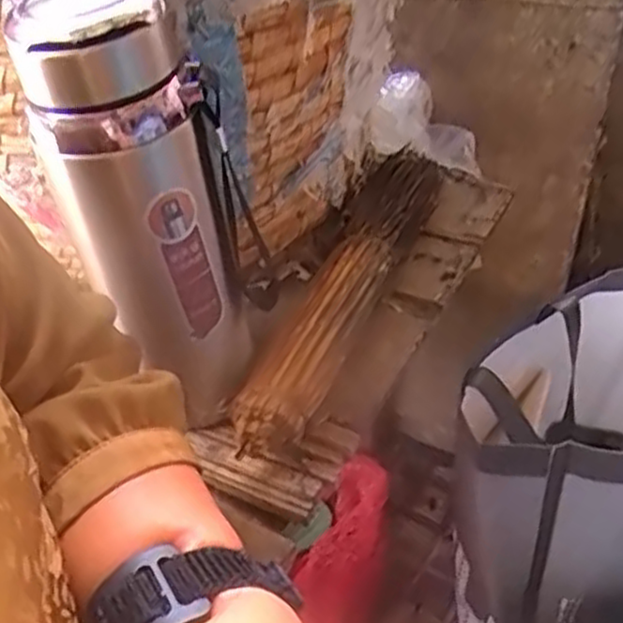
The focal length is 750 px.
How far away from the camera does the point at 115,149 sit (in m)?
0.333

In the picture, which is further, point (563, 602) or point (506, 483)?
point (563, 602)

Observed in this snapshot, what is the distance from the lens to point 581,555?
0.563 metres

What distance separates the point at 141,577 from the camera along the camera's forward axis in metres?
0.229

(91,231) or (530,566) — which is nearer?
(91,231)

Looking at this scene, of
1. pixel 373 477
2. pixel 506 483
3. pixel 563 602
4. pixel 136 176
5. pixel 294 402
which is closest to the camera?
pixel 136 176

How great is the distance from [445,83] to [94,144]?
1.417 ft

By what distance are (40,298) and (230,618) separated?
0.461ft

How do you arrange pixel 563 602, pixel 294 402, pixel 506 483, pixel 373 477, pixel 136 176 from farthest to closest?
pixel 373 477 → pixel 563 602 → pixel 506 483 → pixel 294 402 → pixel 136 176

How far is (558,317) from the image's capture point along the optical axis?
24.22 inches

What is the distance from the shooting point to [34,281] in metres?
0.284

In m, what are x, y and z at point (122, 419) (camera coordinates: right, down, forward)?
(-0.070, 0.040, 0.276)

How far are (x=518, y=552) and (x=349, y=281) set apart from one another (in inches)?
10.41

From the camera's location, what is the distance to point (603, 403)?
2.496ft

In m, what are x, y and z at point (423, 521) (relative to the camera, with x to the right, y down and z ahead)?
(0.127, 0.238, 0.844)

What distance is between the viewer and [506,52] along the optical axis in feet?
2.026

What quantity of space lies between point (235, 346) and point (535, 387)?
1.348 ft

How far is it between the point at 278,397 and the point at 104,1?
208mm

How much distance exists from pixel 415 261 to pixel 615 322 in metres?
0.285

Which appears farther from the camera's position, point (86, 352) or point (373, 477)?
point (373, 477)

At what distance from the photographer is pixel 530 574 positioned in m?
0.583

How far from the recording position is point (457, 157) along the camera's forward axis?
645 millimetres

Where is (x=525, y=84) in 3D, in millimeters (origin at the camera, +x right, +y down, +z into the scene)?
(174, -184, 618)
